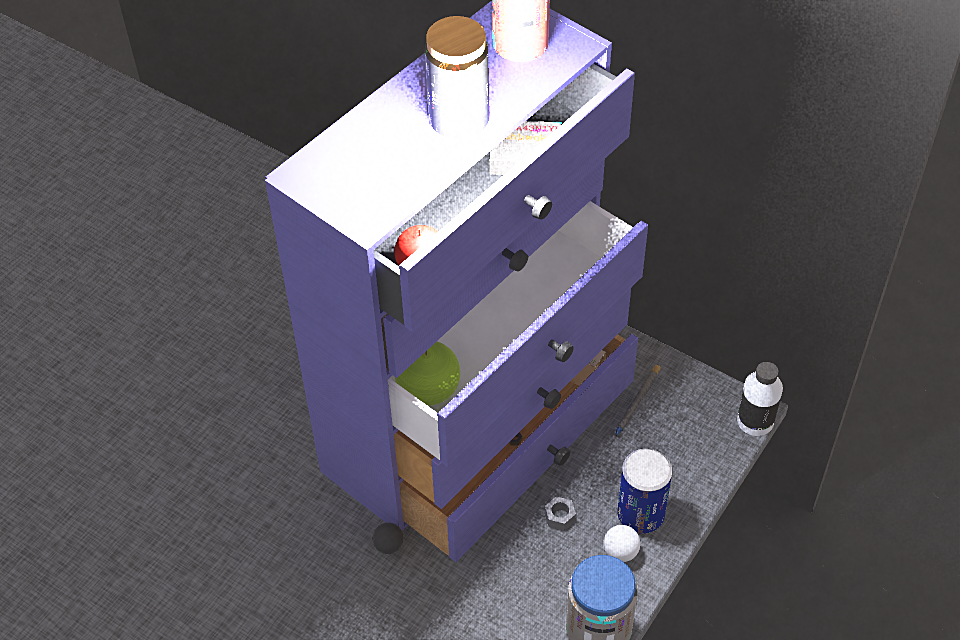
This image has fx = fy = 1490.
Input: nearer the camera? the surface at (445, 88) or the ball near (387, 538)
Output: the surface at (445, 88)
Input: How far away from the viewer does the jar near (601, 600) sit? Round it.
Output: 1.8 meters
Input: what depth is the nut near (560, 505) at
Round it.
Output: 2.1 meters
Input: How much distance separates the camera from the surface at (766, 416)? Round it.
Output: 2.1 meters
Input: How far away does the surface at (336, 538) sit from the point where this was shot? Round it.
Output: 2.1 meters
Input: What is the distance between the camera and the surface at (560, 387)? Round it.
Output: 2.0 meters
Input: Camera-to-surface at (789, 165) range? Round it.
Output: 2.4 meters
